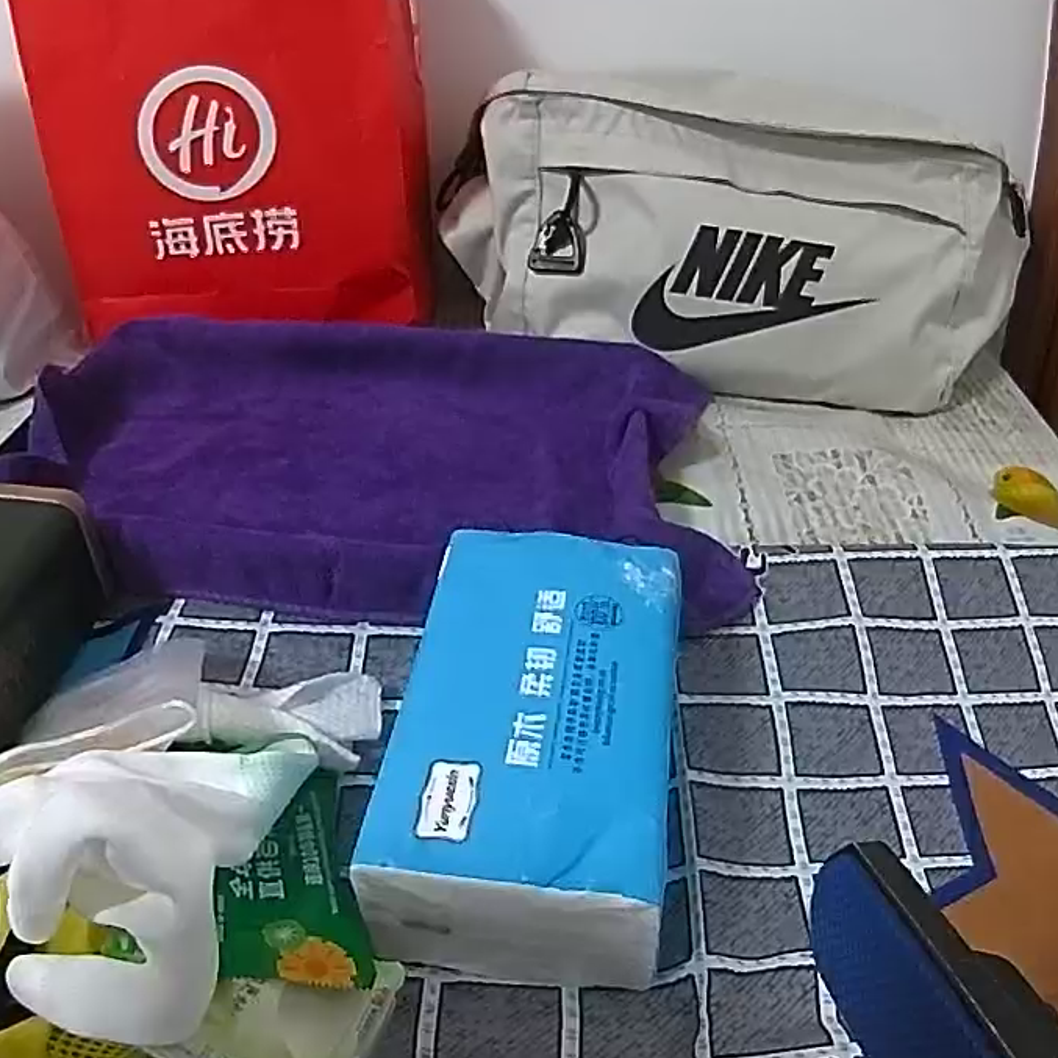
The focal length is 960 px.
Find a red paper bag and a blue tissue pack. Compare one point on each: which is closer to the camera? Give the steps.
Red paper bag: at (224, 92), depth ≈ 50.1 cm
Blue tissue pack: at (510, 833), depth ≈ 26.1 cm
Depths: 26.1 < 50.1
Closer to the camera: blue tissue pack
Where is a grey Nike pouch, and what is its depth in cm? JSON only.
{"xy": [788, 241], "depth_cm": 49.6}
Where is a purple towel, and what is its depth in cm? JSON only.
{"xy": [302, 468], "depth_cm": 50.6}
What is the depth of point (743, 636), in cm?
38.9
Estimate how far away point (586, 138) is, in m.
0.51
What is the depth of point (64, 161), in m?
0.54
